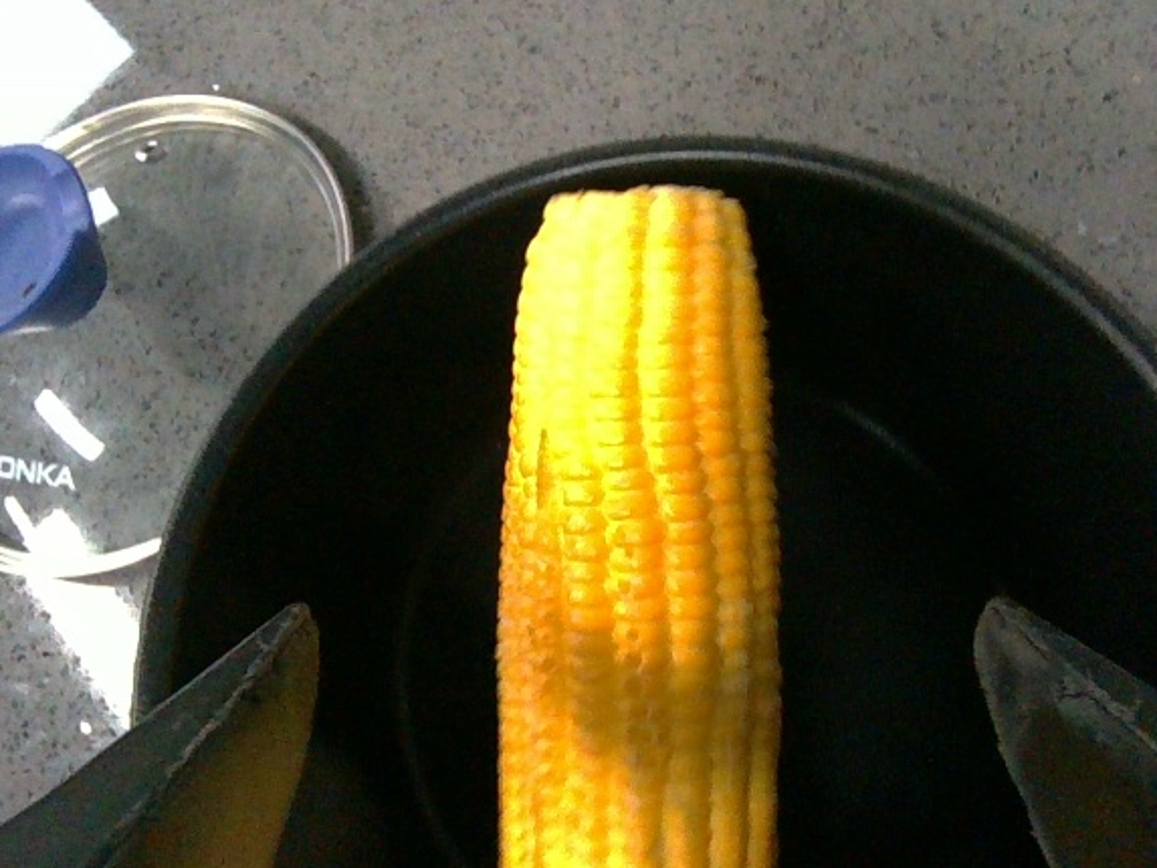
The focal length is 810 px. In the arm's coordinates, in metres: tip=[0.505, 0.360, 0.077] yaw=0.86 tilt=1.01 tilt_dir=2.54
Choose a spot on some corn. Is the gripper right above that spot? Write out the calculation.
Corn: at (639, 655)
Spot straight below the gripper: (658, 670)
Error right in the picture ≈ -0.003 m
Error up in the picture ≈ 0.002 m
Picture right, in the arm's axes = (cos(yaw), sin(yaw)) = (cos(0.86), sin(0.86)) = (0.652, 0.758)
Picture up, in the arm's axes = (-sin(yaw), cos(yaw)) = (-0.758, 0.652)
Move = error right · picture right + error up · picture up = -0.003 · (0.652, 0.758) + 0.002 · (-0.758, 0.652) = (-0.003, -0.001) m
New position = tip + move = (0.505, 0.360) + (-0.003, -0.001) = (0.502, 0.359) m
Length of the move = √((-0.003)² + (-0.001)²) = 0.003 m
Lined up (within 0.02 m)? 0.003 < 0.02, so yes
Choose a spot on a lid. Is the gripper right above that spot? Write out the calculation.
Lid: at (81, 392)
Spot straight below the gripper: (658, 670)
Error right in the picture ≈ -0.182 m
Error up in the picture ≈ 0.102 m
Picture right, in the arm's axes = (cos(yaw), sin(yaw)) = (cos(0.86), sin(0.86)) = (0.652, 0.758)
Picture up, in the arm's axes = (-sin(yaw), cos(yaw)) = (-0.758, 0.652)
Move = error right · picture right + error up · picture up = -0.182 · (0.652, 0.758) + 0.102 · (-0.758, 0.652) = (-0.196, -0.071) m
New position = tip + move = (0.505, 0.360) + (-0.196, -0.071) = (0.309, 0.289) m
Length of the move = √((-0.196)² + (-0.071)²) = 0.208 m
Lined up (within 0.02 m)? 0.208 ≥ 0.02, so no
